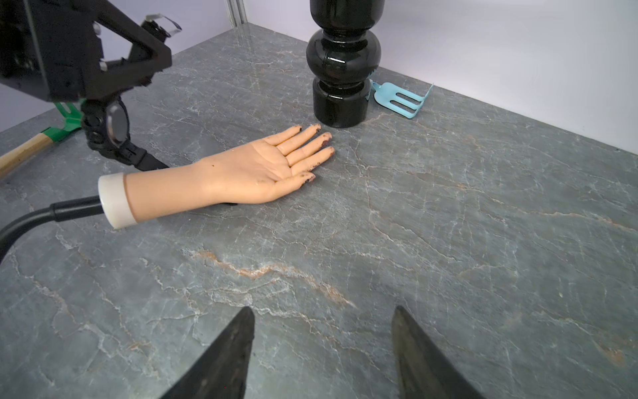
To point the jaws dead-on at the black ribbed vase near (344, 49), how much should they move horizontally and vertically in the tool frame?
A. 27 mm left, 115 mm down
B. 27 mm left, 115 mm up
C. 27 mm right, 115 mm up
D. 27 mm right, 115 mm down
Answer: C
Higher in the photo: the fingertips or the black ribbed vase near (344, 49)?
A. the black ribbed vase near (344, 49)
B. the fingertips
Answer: A
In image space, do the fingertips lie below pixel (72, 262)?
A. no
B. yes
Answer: B
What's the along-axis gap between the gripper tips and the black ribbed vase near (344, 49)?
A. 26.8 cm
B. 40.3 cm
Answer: A
